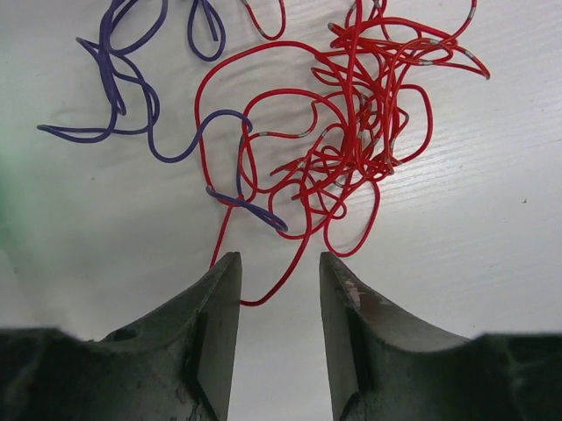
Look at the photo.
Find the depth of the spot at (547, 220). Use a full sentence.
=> The spot at (547, 220) has a depth from the camera of 18.5cm.
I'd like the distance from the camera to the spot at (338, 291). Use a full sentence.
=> From where the picture was taken, the spot at (338, 291) is about 10.2cm away.
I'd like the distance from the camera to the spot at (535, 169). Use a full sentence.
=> From the lens, the spot at (535, 169) is about 17.8cm away.
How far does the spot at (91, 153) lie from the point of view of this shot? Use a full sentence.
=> From the lens, the spot at (91, 153) is about 17.3cm away.
